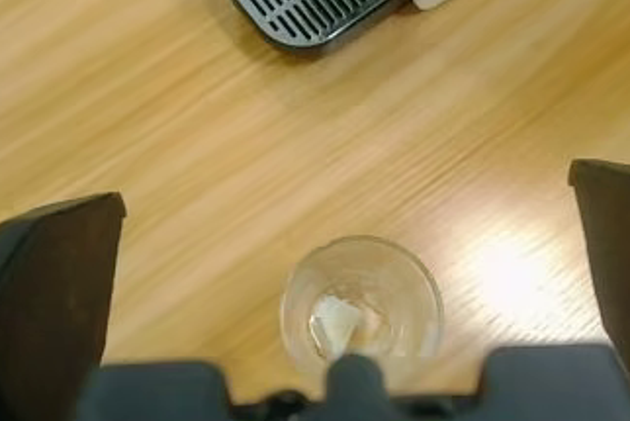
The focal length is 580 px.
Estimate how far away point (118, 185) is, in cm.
34.1
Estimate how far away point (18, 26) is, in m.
0.354
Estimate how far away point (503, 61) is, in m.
0.375
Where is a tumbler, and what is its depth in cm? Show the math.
Location: (362, 302)
Endpoints: (280, 308), (442, 312)
Size in pixels = sqrt((442 - 280)**2 + (312 - 308)**2) = 162 px
Physical size ~ 9.4 cm
Depth = focal length * physical size / size in pixels = 580 * 9.4 / 162 = 33.7 cm
